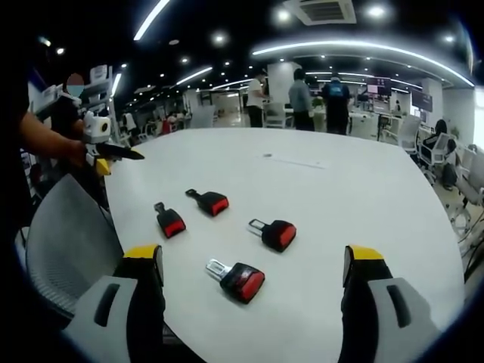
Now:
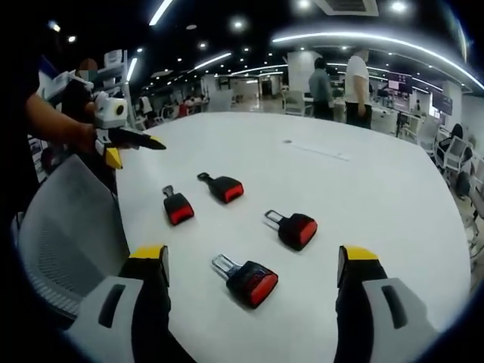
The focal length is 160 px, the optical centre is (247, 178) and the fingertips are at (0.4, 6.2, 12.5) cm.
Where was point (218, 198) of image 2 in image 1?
[206, 212]
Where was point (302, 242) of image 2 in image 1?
[282, 244]
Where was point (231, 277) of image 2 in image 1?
[223, 278]
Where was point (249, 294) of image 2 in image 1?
[239, 290]
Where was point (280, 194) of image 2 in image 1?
[262, 205]
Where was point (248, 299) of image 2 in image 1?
[239, 296]
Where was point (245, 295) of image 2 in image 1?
[236, 291]
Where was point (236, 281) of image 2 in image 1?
[228, 281]
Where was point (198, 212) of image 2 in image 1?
[189, 226]
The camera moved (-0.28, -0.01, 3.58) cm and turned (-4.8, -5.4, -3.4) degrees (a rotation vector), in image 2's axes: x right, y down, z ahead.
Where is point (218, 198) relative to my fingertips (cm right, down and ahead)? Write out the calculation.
Same point in image 1: (206, 212)
Lens distortion: small
With the camera's turn undone = (206, 212) rotated by (4.8, 5.4, 3.4) degrees = (221, 196)
Disparity in x = 221 - 218 = 3 px, too small to triangulate
Depth ~ 33.5 cm
Right of the camera = (x - centre x) * depth / focal length = (218 - 247) * 33.5 / 160 = -6.1 cm
Down from the camera = (y - centre y) * depth / focal length = (198 - 178) * 33.5 / 160 = 4.2 cm
Offset = (right, down, depth) - fingertips = (-6.1, 4.2, 33.5) - (0.4, 6.2, 12.5) = (-6.5, -2.0, 21.0) cm
If I closed now, would that point be between the fingertips? no
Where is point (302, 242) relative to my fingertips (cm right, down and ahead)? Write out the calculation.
Same point in image 1: (282, 244)
Lens distortion: small
With the camera's turn undone = (282, 244) rotated by (4.8, 5.4, 3.4) degrees = (293, 233)
Disparity in x = 293 - 302 = -9 px, too small to triangulate
Depth ~ 20.2 cm
Right of the camera ~ 7.7 cm
Down from the camera ~ 8.9 cm
Offset = (right, down, depth) - fingertips = (7.7, 8.9, 20.2) - (0.4, 6.2, 12.5) = (7.3, 2.7, 7.7) cm
If I closed now, would that point be between the fingertips? no
